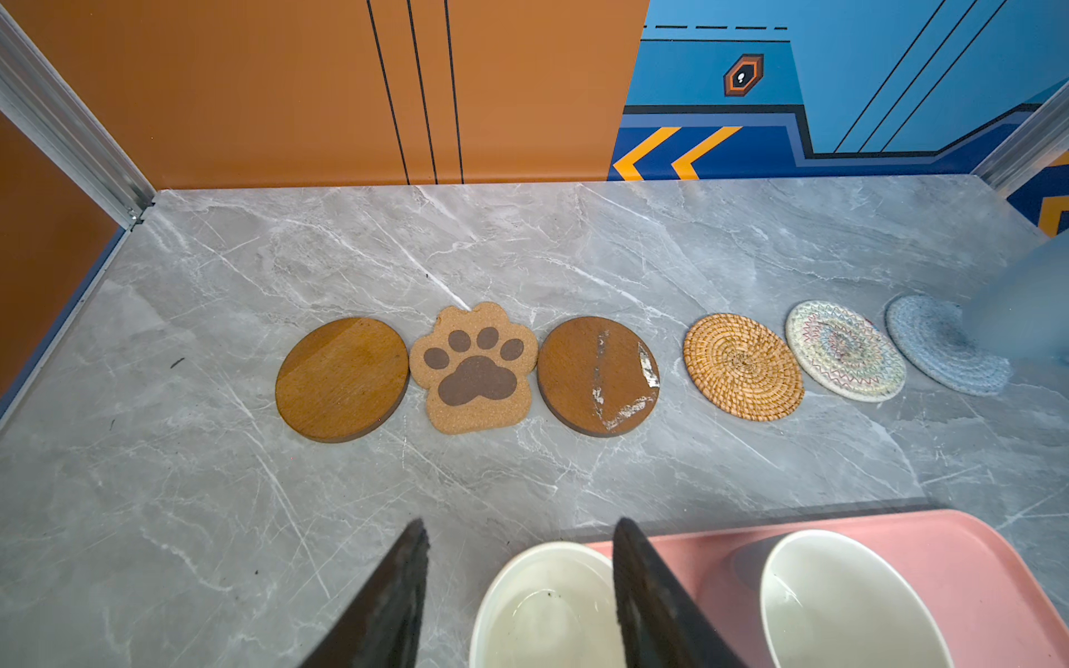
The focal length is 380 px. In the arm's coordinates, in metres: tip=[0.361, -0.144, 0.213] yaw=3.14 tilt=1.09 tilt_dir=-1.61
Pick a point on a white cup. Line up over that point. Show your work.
White cup: pixel (547, 610)
Going straight down, the gripper lands at: (504, 577)
Offset right in the picture ~ 0.031 m
Offset up in the picture ~ -0.011 m
Picture right, in the arm's axes = (cos(yaw), sin(yaw)) = (cos(3.14), sin(3.14)) = (-1.000, 0.002)
Picture up, in the arm's axes = (-sin(yaw), cos(yaw)) = (-0.002, -1.000)
Move = offset right * picture right + offset up * picture up = 0.031 * (-1.000, 0.002) + (-0.011) * (-0.002, -1.000) = (-0.031, 0.011) m
Target = tip + move = (0.361, -0.144) + (-0.031, 0.011) = (0.330, -0.133) m
Distance to move = sqrt((-0.031)**2 + 0.011**2) = 0.033 m
Lined up already (within 0.02 m)? 0.033 >= 0.02, so no
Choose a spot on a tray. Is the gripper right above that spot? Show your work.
Tray: pixel (955, 558)
Going straight down, the gripper lands at: (504, 577)
Offset right in the picture ~ 0.333 m
Offset up in the picture ~ 0.017 m
Picture right, in the arm's axes = (cos(yaw), sin(yaw)) = (cos(3.14), sin(3.14)) = (-1.000, 0.002)
Picture up, in the arm's axes = (-sin(yaw), cos(yaw)) = (-0.002, -1.000)
Move = offset right * picture right + offset up * picture up = 0.333 * (-1.000, 0.002) + 0.017 * (-0.002, -1.000) = (-0.333, -0.016) m
Target = tip + move = (0.361, -0.144) + (-0.333, -0.016) = (0.028, -0.160) m
Distance to move = sqrt((-0.333)**2 + (-0.016)**2) = 0.333 m
Lined up (within 0.02 m)? 0.333 >= 0.02, so no
